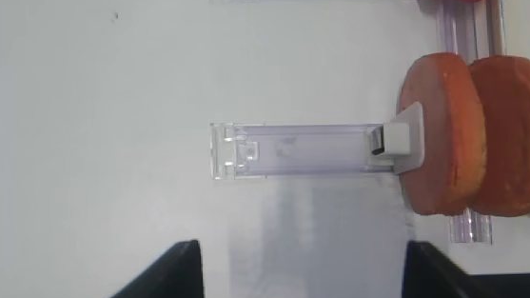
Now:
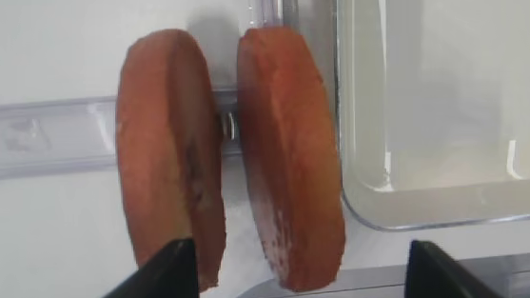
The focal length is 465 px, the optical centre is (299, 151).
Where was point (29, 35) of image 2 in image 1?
[305, 83]
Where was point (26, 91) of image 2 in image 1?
[296, 118]
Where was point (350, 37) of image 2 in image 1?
hidden
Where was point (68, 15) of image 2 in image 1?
[330, 73]
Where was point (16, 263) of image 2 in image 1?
[262, 247]
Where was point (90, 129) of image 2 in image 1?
[333, 145]
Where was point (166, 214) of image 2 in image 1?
[477, 119]
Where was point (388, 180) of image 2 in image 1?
out of view
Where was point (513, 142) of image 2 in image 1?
out of view
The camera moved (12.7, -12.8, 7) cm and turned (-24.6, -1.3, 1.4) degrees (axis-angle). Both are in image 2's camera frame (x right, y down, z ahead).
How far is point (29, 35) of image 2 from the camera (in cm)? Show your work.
In image 1: (305, 83)
Lens distortion: small
Without the rotation = (305, 83) rotated by (24.6, 1.3, -1.4) degrees = (313, -150)
Parallax in x = 313 − 29 = 284 px
Pixels from centre = 313 − 299 = 14 px
Depth = (focal length × move right − pixels from centre × move ahead) / parallax = (465 × 12.7 − 14 × 7) / 284 = (5905.5 − 98) / 284 = 5807.5 / 284 = 20.4 cm
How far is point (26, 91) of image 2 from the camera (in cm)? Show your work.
In image 1: (296, 118)
Lens distortion: small
Without the rotation = (296, 118) rotated by (24.6, 1.3, -1.4) degrees = (303, -103)
Parallax in x = 303 − 26 = 277 px
Pixels from centre = 303 − 299 = 4 px
Depth = (focal length × move right − pixels from centre × move ahead) / parallax = (465 × 12.7 − 4 × 7) / 277 = (5905.5 − 28) / 277 = 5877.5 / 277 = 21.2 cm
